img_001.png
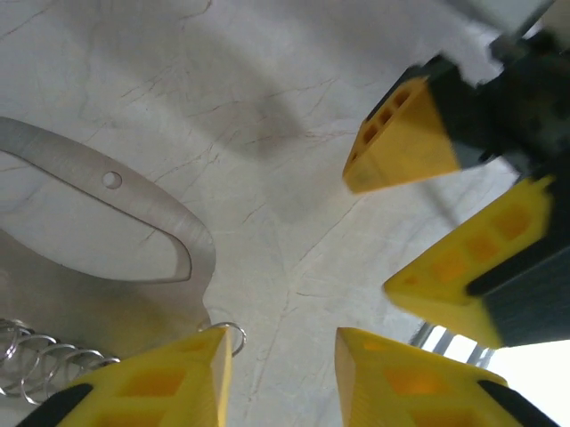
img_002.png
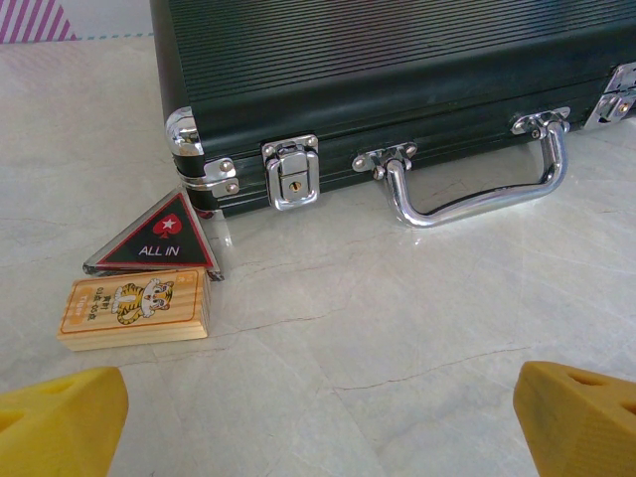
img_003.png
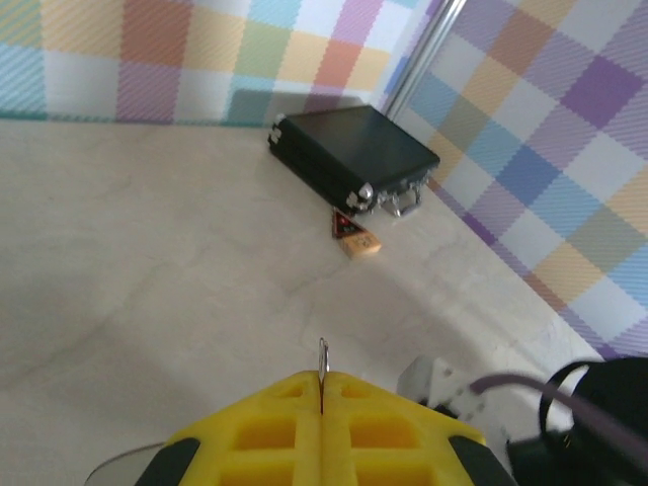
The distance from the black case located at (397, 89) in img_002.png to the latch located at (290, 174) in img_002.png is 64 mm.
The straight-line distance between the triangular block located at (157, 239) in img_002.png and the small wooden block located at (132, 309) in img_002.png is 44 mm.
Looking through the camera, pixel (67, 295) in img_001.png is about 146 mm away.
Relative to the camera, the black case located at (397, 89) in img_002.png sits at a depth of 182 mm.
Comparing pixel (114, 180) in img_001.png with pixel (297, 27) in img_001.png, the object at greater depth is pixel (297, 27) in img_001.png.
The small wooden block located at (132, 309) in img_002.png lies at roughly 166 mm from the camera.
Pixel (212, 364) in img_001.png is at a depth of 73 mm.
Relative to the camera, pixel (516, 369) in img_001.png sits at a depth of 266 mm.
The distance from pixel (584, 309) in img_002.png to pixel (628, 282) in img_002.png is 30 mm.
